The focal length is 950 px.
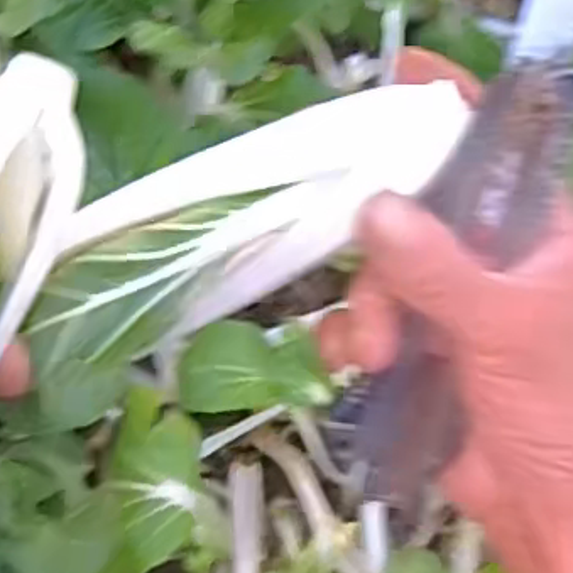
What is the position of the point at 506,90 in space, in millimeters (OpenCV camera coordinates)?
(63, -57, 277)

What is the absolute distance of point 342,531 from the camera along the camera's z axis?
25.47 inches

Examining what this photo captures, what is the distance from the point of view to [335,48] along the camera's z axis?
2.883 feet

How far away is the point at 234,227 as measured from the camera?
0.293 meters

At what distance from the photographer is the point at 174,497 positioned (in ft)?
1.963

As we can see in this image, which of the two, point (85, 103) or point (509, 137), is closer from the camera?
point (509, 137)

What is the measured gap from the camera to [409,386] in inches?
11.78

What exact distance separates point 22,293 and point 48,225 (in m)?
0.022

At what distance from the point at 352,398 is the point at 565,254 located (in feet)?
0.249

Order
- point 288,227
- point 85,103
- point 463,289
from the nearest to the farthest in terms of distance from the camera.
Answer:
point 463,289 → point 288,227 → point 85,103

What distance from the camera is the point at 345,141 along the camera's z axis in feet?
0.933

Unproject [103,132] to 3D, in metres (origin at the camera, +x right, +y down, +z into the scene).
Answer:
(-0.119, -0.100, 0.609)

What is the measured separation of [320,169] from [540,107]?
0.065m

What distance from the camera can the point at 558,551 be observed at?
277 millimetres

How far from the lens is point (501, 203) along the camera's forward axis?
28.9 cm

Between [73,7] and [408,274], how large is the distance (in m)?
0.420

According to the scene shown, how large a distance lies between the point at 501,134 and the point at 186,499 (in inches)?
15.33

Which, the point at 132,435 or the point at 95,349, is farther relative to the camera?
the point at 132,435

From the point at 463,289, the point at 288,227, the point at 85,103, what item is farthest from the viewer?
the point at 85,103

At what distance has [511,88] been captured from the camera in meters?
0.278

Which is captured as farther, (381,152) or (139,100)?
(139,100)

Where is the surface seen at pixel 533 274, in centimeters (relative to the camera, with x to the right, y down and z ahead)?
(7.0, -0.4, 27.9)

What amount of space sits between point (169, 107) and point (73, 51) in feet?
0.474
